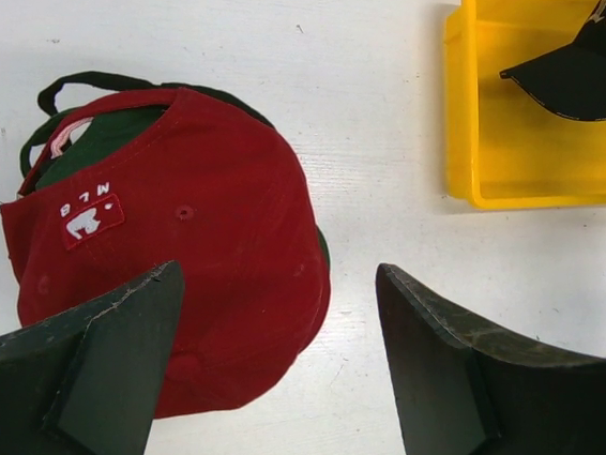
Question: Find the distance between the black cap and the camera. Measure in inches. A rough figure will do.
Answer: Approx. 17 in.

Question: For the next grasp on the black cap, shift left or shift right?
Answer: Right.

